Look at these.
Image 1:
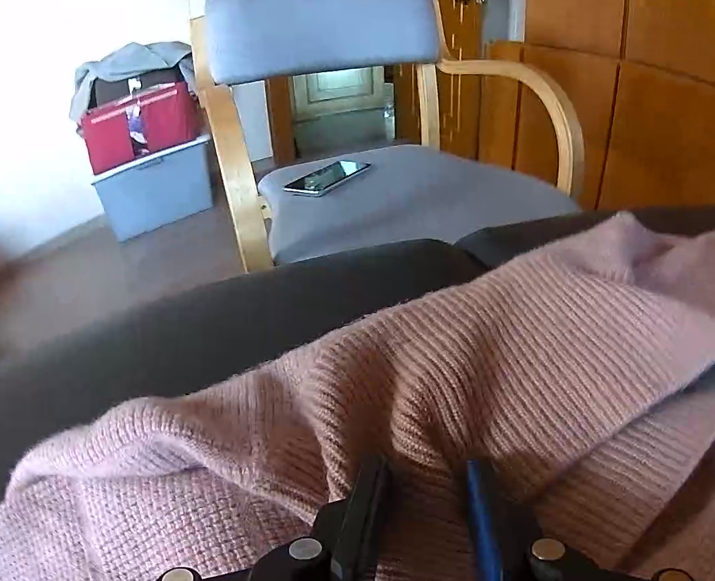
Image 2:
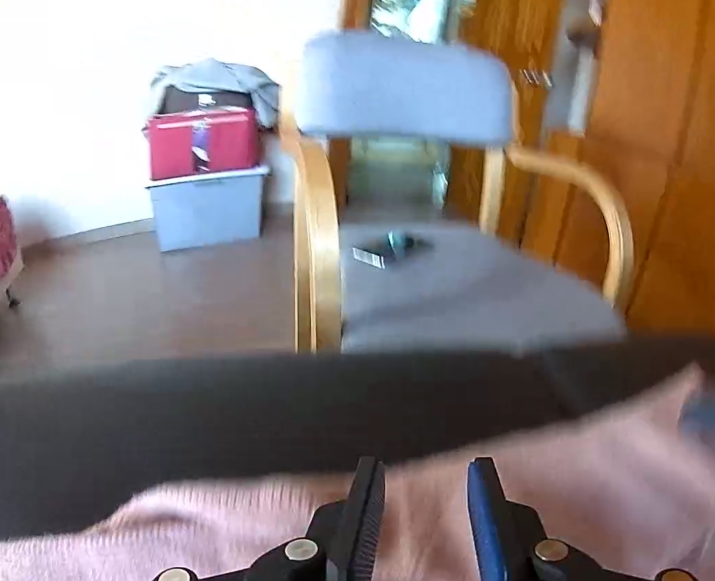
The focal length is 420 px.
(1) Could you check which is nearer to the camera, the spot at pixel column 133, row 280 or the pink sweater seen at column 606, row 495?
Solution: the pink sweater seen at column 606, row 495
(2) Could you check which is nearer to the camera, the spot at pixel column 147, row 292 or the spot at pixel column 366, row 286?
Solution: the spot at pixel column 366, row 286
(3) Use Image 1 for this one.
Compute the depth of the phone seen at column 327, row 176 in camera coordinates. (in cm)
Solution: 70.9 centimetres
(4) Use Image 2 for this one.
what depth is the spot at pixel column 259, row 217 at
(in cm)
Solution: 209.6 centimetres
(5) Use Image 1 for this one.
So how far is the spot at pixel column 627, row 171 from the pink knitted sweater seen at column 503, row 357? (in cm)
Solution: 117.4 centimetres
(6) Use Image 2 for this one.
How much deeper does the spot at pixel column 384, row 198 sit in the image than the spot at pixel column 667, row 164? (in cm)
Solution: 208.4 centimetres
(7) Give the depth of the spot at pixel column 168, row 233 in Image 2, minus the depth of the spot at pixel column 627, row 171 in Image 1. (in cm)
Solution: 97.2 centimetres
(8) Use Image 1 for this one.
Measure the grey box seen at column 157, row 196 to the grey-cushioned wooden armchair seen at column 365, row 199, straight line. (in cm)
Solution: 159.8 centimetres
